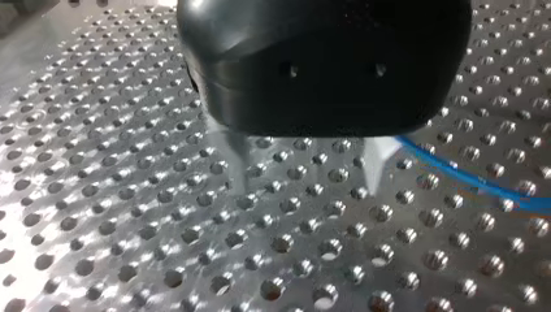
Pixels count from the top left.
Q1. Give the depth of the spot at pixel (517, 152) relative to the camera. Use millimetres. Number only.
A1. 187

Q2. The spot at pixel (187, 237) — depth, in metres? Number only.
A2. 0.174

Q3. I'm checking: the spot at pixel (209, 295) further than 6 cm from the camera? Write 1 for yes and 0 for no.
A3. 1

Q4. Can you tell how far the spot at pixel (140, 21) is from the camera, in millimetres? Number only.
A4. 321

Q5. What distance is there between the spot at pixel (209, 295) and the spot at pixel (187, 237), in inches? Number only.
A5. 1.2

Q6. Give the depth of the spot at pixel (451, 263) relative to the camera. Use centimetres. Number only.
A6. 15.3

